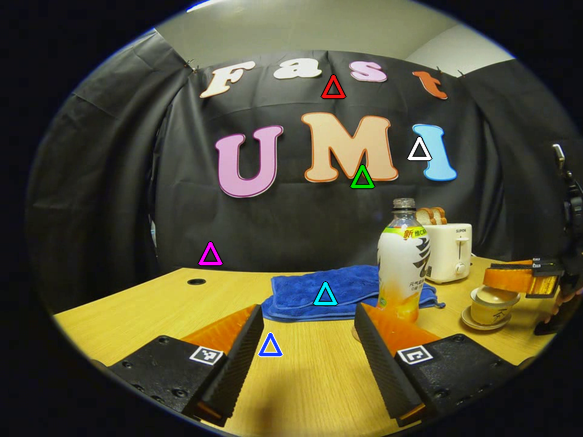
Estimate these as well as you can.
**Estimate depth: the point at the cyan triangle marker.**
35.1 centimeters

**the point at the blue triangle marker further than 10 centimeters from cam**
yes

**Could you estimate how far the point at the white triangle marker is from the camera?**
68.5 centimeters

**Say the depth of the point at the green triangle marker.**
70.5 centimeters

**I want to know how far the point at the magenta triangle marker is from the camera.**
72.2 centimeters

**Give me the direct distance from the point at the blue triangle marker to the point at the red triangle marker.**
107.0 centimeters

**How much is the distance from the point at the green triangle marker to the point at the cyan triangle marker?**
54.3 centimeters

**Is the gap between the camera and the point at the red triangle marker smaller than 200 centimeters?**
yes

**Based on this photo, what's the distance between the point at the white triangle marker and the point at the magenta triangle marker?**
103.1 centimeters

